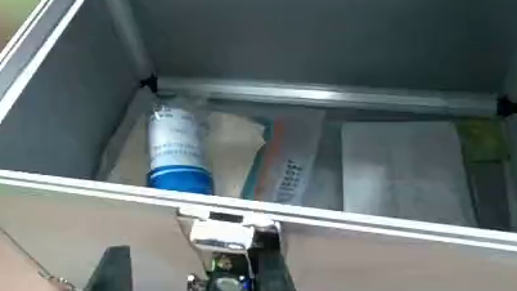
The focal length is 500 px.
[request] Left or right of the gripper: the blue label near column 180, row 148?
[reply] left
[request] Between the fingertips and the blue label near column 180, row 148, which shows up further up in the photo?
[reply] the blue label near column 180, row 148
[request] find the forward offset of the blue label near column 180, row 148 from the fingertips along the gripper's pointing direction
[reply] about 4.4 inches
